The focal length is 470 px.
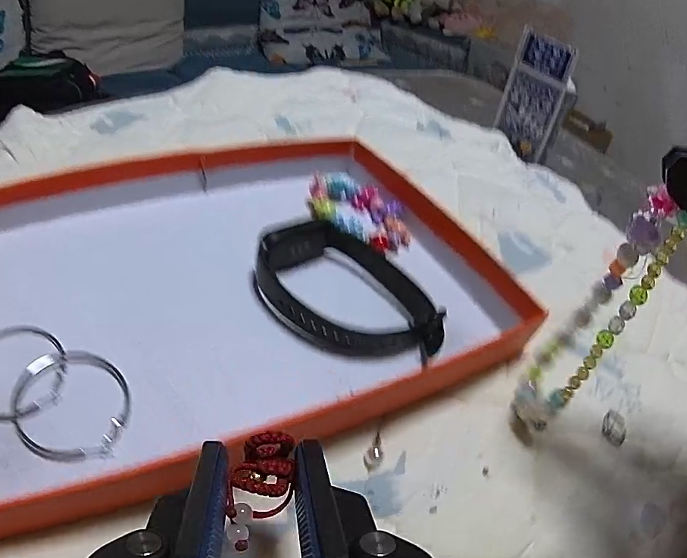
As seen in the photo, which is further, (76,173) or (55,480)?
(76,173)

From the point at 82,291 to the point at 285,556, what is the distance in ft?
0.505

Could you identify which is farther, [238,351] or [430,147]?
[430,147]

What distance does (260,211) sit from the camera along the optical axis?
280mm

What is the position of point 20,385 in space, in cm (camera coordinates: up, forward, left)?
(-4.2, 15.4, 13.1)

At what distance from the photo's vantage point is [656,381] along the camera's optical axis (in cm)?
24.3

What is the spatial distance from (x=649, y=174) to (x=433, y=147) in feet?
5.533

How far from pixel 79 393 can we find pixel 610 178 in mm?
632

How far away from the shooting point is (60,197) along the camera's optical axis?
0.233 meters

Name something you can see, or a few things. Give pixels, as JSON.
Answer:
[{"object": "red cord bracelet", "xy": [263, 468]}, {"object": "candy bead bracelet", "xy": [358, 213]}, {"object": "black watch band", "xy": [343, 293]}]

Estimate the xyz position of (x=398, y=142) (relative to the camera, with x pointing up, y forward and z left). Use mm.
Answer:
(121, 403, -51)

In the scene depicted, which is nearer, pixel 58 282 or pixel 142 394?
pixel 142 394

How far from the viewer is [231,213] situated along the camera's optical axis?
0.273m

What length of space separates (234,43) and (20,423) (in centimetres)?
202.8

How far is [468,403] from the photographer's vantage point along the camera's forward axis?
205mm

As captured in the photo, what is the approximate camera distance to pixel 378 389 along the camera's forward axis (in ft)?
0.535

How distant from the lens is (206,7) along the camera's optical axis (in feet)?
5.478

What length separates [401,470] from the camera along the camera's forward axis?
6.82 inches
